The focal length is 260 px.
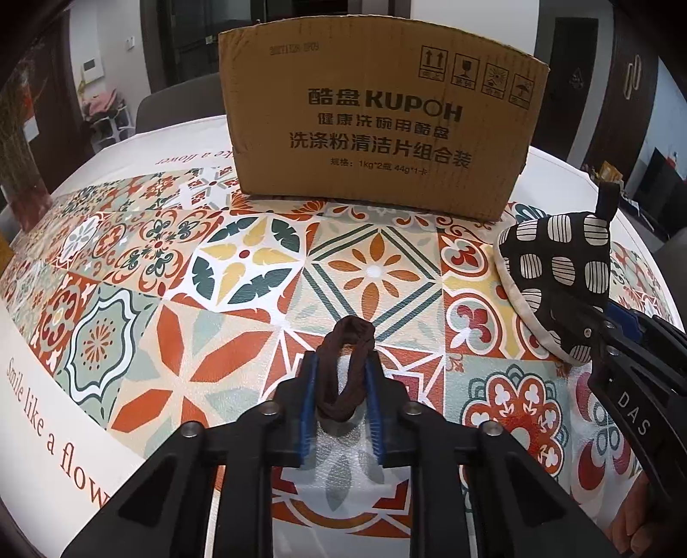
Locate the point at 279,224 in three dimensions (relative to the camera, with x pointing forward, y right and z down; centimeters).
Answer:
(19.9, -4.8, -5.3)

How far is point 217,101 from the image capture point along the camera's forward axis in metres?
0.473

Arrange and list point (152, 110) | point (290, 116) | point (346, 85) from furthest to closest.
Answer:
point (152, 110) → point (290, 116) → point (346, 85)

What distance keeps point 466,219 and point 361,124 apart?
0.398ft

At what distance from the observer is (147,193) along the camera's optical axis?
0.823 ft

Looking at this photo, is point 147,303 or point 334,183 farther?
point 334,183

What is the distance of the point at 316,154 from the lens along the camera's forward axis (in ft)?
0.586

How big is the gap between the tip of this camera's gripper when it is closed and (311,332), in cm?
2.3

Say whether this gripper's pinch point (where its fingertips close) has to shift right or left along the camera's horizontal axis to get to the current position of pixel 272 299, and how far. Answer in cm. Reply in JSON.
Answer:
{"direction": "left", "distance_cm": 4.1}

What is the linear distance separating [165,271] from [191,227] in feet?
0.165

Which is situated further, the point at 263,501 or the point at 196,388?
the point at 196,388

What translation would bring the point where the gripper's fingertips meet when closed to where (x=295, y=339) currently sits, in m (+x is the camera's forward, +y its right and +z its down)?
(0.008, -0.024, -0.009)

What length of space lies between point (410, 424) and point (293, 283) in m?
0.114

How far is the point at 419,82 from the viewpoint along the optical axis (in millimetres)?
123

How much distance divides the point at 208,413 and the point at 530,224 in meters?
0.226

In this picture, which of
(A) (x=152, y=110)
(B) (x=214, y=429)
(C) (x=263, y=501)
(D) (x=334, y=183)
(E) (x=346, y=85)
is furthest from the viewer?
(A) (x=152, y=110)

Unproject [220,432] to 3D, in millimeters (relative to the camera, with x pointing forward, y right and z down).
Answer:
(68, -38, 44)

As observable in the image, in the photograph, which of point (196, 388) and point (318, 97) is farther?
point (318, 97)

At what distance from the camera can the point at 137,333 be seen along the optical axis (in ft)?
0.444

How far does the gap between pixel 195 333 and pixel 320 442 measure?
0.095 metres

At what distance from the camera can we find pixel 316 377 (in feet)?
0.332

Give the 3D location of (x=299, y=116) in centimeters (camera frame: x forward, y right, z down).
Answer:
(15.4, -2.9, -12.3)

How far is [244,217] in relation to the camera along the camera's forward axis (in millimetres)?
204

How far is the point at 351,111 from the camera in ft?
0.485

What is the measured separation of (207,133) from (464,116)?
449 mm

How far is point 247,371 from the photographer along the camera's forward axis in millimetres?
127

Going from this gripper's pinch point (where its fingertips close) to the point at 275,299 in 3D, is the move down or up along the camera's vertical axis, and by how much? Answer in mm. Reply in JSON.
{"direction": "up", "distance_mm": 30}
